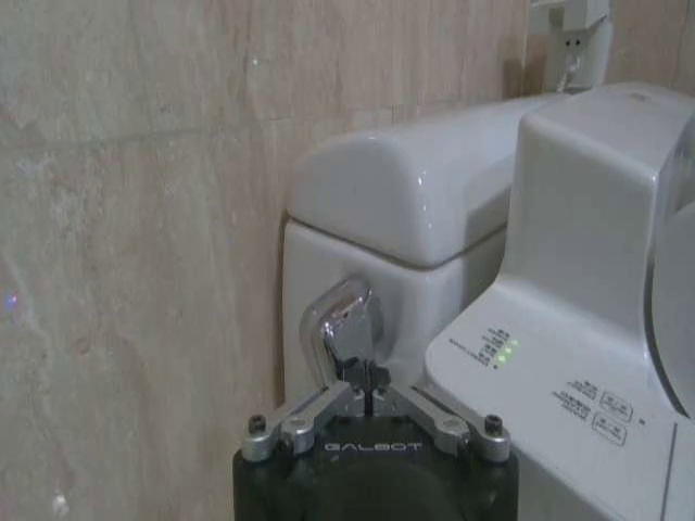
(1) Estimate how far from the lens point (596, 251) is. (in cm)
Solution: 18.4 centimetres.
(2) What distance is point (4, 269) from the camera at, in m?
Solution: 0.201 metres.
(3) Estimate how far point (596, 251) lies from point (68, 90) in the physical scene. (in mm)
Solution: 310 millimetres.
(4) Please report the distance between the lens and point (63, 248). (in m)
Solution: 0.218 metres.
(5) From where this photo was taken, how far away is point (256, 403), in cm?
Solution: 32.8 centimetres.
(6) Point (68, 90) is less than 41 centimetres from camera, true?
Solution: Yes.
